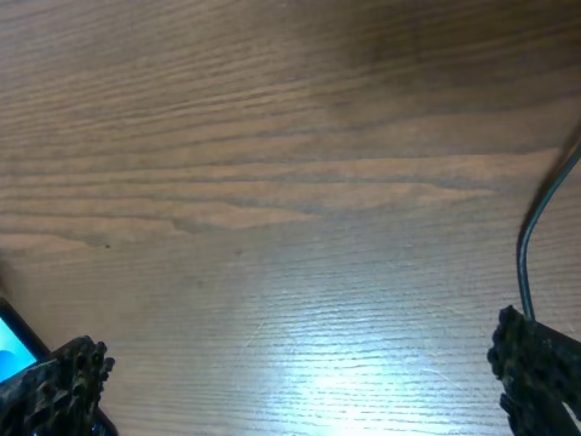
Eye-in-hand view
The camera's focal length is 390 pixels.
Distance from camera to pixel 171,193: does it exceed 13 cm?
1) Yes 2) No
1) Yes
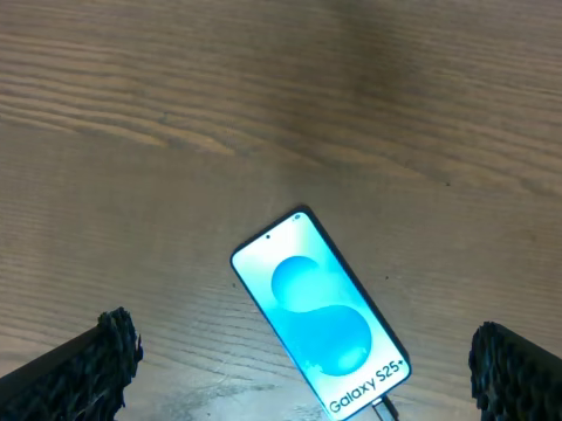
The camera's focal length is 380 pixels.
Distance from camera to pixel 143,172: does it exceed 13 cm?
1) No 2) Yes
2) Yes
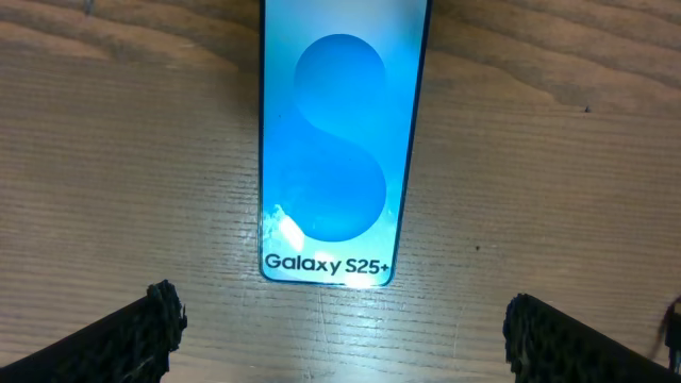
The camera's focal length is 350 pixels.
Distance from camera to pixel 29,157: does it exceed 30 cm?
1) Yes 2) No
2) No
